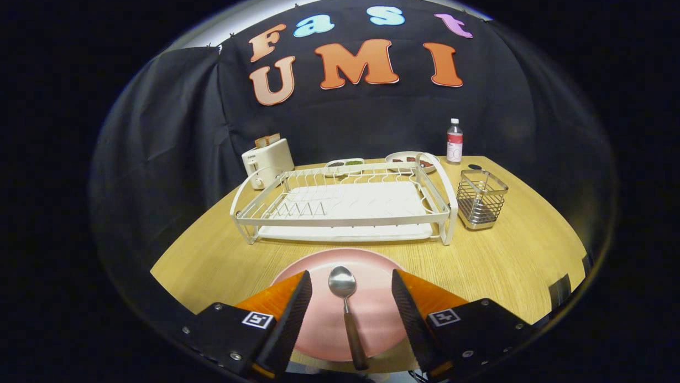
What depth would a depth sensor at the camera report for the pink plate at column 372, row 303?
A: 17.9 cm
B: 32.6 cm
A
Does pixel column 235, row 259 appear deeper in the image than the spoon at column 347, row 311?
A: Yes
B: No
A
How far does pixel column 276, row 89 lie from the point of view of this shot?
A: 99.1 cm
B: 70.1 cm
B
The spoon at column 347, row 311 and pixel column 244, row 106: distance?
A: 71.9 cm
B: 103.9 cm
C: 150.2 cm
B
